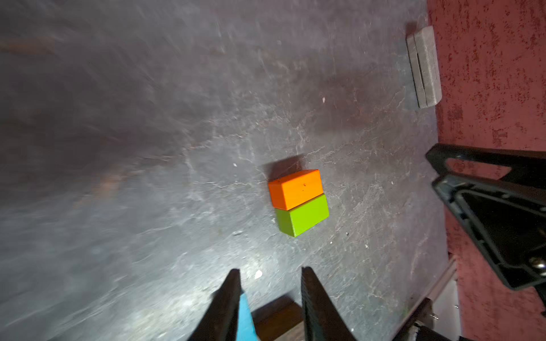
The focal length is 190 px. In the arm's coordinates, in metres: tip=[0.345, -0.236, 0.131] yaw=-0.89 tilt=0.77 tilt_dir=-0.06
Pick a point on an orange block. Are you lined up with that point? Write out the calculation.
Orange block: pixel (293, 189)
Where the gripper would land, going straight down: (208, 230)
Error right in the image ≈ 0.083 m
Error up in the image ≈ 0.037 m
Image right, in the arm's axes = (cos(yaw), sin(yaw)) = (cos(-0.89), sin(-0.89)) = (0.629, -0.777)
Image up, in the arm's axes = (-sin(yaw), cos(yaw)) = (0.777, 0.629)
Move = error right × image right + error up × image up = 0.083 × (0.629, -0.777) + 0.037 × (0.777, 0.629) = (0.081, -0.041) m
Target = tip + move = (0.345, -0.236) + (0.081, -0.041) = (0.426, -0.277) m
Distance to move = √(0.081² + (-0.041)²) = 0.091 m
Lined up (within 0.02 m)? 0.091 ≥ 0.02, so no
